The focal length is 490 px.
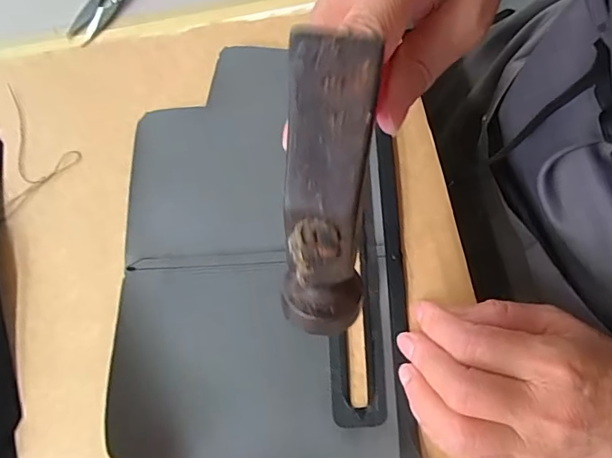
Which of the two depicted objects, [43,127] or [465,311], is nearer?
[465,311]

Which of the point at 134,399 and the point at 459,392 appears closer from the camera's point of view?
the point at 459,392

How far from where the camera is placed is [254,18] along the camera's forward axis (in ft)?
1.127

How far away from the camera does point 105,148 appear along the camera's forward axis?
0.325 meters

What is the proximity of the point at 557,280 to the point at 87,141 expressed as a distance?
1.030 ft

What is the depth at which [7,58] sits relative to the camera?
34.8 centimetres

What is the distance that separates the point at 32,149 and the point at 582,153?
0.335 meters

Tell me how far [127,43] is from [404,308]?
259mm

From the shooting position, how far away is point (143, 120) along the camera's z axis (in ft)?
1.076

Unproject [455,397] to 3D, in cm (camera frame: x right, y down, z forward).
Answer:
(6.9, 7.7, 22.0)

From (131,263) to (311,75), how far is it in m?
0.215

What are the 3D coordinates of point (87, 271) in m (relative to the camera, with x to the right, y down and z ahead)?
(-0.128, 0.025, 0.302)

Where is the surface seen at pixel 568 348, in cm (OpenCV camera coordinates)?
(12.5, 5.7, 22.3)

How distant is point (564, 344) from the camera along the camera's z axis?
224 millimetres

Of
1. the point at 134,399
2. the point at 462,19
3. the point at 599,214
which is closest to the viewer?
the point at 462,19

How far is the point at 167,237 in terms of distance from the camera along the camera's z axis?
0.992 ft

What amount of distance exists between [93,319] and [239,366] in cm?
8.9

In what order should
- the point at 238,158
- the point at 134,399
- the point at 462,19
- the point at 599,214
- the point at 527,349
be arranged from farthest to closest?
the point at 238,158, the point at 134,399, the point at 599,214, the point at 527,349, the point at 462,19

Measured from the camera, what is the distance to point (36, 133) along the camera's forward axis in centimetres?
32.9

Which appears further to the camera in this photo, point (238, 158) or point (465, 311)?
point (238, 158)

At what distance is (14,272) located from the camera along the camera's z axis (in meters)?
0.304

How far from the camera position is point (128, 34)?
1.137ft

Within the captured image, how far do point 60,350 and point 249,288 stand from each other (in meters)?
0.111
